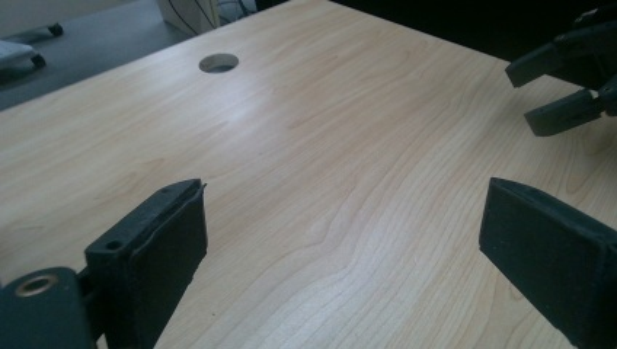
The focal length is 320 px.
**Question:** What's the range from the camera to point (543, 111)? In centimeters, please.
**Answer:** 22.8 centimeters

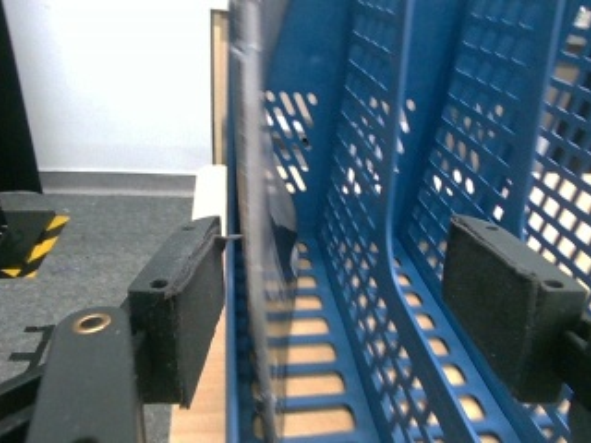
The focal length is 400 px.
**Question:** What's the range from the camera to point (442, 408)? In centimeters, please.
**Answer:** 16.6 centimeters

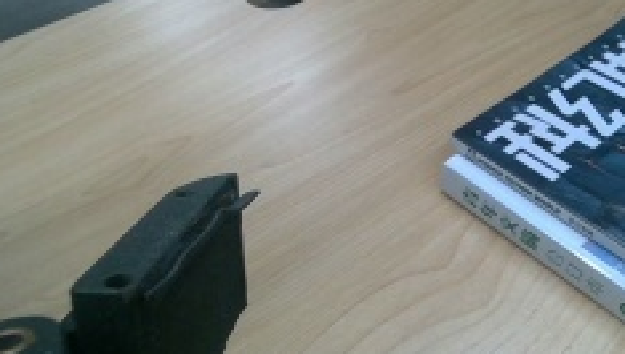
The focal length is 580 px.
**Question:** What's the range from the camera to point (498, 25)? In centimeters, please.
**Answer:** 38.2 centimeters

